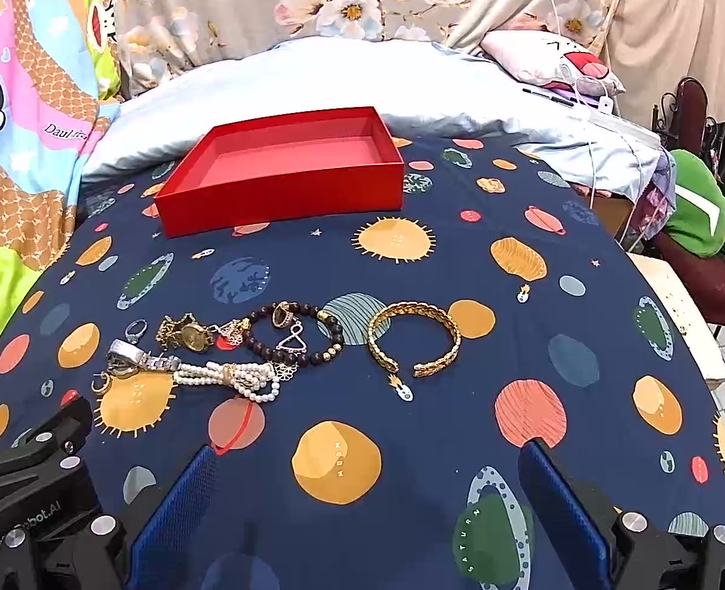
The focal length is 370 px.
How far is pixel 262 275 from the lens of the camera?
29.0 centimetres

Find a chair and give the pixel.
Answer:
(708, 284)

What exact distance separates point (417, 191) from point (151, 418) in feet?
1.07

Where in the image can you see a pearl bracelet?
(231, 378)

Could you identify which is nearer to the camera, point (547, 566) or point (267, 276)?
point (547, 566)

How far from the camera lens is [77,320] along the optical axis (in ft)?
0.87

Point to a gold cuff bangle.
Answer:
(416, 339)

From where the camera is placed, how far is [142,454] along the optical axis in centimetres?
17.7

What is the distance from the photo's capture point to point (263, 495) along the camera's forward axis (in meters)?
0.16

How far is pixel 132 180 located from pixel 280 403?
51.9cm

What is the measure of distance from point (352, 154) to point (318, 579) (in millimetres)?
463

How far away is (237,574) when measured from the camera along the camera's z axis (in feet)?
0.43

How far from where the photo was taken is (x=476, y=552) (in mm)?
138

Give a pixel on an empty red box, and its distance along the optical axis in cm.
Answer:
(285,204), 33.6 cm

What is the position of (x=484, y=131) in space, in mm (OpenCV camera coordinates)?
(198, -278, 552)

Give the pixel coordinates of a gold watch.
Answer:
(186, 333)

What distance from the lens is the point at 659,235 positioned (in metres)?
0.88

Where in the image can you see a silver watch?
[129,357]

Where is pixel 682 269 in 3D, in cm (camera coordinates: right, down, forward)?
(93.4, -11.5, 78.4)

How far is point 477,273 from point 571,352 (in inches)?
3.83

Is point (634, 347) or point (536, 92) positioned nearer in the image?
point (634, 347)

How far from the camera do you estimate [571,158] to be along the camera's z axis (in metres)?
0.55

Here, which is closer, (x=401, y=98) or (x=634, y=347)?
(x=634, y=347)
